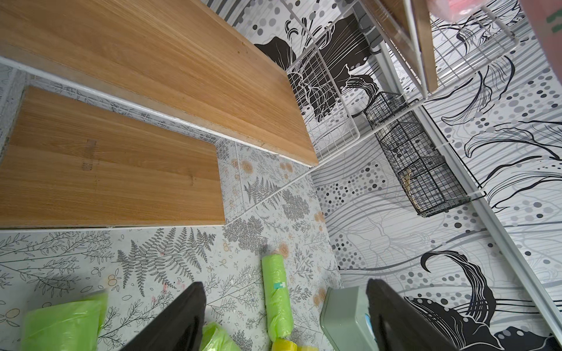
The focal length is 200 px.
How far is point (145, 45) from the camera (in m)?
0.154
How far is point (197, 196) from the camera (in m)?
0.398
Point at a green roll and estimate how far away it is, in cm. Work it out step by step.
Location: (278, 301)
Opposite edges: (265, 298), (289, 296)
Apparent size = √((289 - 265)² + (298 - 296)²) = 24 px
True size ≈ 5.0 cm
Depth = focal length · true size / apparent size = 200 · 5.0 / 24 = 41.7 cm
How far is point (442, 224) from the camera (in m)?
0.601
